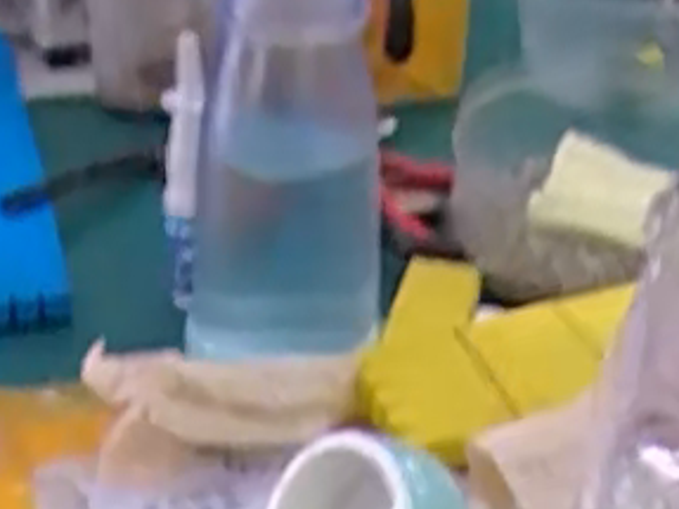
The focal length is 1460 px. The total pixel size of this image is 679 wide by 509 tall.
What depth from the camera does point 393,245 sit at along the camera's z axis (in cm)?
67.1

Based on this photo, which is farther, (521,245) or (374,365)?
(521,245)

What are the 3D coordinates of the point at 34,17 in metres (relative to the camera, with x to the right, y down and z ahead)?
(-0.279, -0.216, 1.344)

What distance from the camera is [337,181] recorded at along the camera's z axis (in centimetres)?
56.0

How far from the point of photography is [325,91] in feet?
1.889

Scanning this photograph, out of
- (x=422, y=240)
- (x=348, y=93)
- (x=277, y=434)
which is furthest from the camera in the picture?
(x=422, y=240)

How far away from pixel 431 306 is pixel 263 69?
0.370 feet

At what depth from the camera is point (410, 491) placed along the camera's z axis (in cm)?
40.1

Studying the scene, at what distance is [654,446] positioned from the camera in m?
0.342

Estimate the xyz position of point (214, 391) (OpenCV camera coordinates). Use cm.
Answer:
(-4.2, 4.6, 48.5)

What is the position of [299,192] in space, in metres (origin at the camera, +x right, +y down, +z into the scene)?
(-0.016, -0.024, 0.573)

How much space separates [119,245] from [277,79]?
0.704ft

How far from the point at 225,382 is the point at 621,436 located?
0.176m

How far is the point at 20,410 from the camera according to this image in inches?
21.89

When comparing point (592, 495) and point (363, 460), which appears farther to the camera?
point (363, 460)

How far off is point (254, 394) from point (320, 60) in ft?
0.426

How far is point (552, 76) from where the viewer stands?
88.7cm

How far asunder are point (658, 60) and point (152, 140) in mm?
332

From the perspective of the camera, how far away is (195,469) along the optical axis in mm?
486

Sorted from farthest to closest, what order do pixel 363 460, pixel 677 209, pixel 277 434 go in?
pixel 277 434 → pixel 363 460 → pixel 677 209

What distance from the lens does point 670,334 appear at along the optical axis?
345mm
